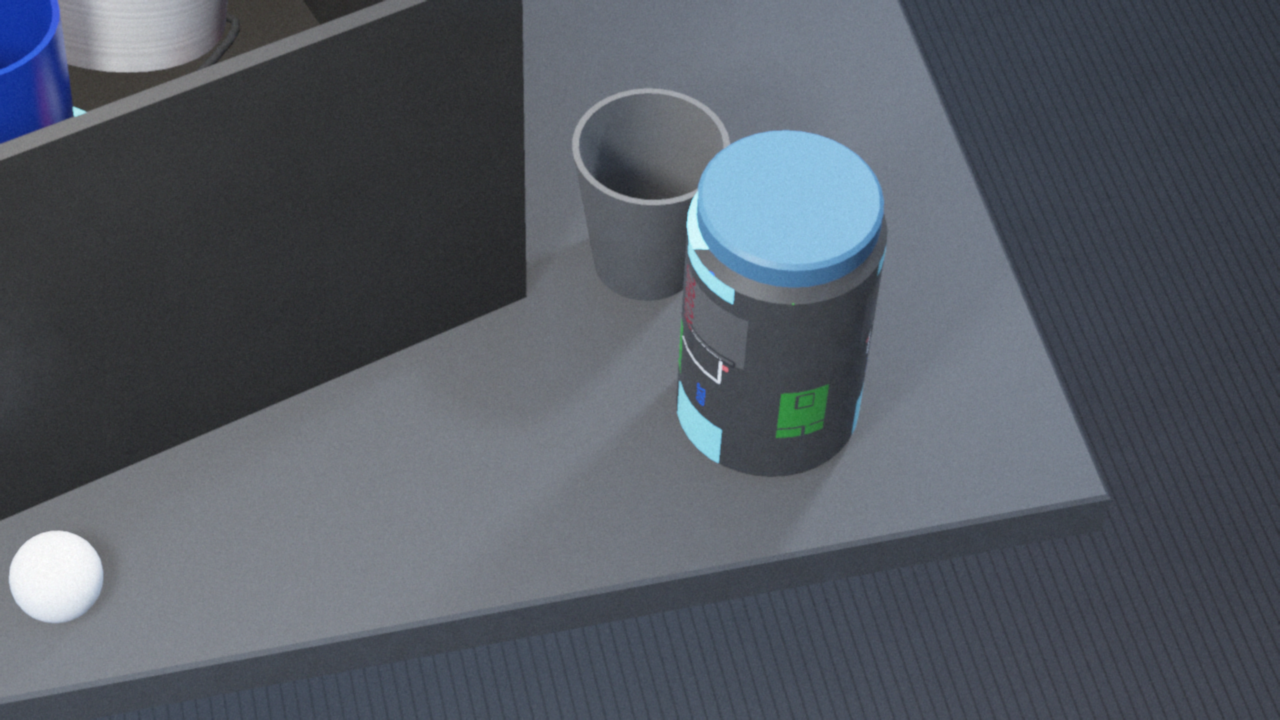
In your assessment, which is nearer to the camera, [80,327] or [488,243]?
[80,327]

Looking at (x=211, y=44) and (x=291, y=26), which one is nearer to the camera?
(x=211, y=44)

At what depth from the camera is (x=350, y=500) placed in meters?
1.13

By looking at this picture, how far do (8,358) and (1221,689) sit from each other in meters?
1.28

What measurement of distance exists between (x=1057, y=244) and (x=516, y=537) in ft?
4.30

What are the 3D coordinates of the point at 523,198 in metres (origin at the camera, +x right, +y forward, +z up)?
(-0.054, 1.147, 0.075)

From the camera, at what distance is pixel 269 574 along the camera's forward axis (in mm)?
1103

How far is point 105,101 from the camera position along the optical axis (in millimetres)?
1273

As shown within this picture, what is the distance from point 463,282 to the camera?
1.17m

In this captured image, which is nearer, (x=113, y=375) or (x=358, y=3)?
(x=113, y=375)

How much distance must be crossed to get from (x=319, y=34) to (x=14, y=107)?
15.0cm

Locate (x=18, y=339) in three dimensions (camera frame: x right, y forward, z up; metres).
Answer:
(-0.261, 1.035, 0.009)

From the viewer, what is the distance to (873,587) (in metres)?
2.09

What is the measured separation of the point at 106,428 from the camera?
1.11m

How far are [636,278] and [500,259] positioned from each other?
0.07 meters

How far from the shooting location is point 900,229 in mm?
1239

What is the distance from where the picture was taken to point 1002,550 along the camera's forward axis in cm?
212.0

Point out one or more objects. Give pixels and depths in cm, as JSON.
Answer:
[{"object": "jar", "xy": [779, 302], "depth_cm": 103.6}, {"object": "ball", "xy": [56, 577], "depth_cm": 105.6}]
